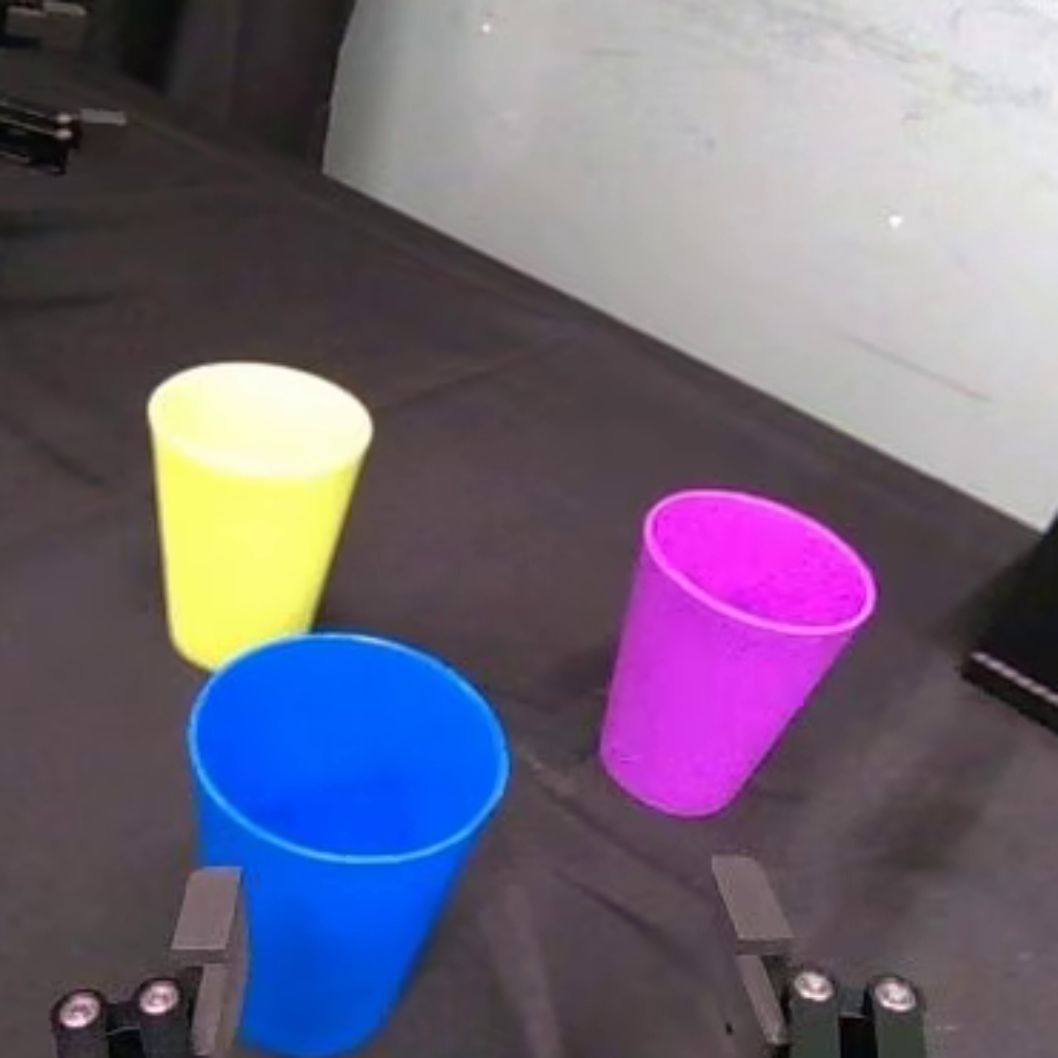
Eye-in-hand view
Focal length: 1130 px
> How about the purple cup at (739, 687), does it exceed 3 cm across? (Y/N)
Y
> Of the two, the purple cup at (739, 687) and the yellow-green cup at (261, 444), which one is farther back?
yellow-green cup
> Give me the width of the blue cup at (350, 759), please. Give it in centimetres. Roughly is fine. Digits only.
6
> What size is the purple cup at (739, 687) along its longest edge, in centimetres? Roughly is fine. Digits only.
9
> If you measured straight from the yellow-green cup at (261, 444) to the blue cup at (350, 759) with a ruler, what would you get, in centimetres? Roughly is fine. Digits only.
13
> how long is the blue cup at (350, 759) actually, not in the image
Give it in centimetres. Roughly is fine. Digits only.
9
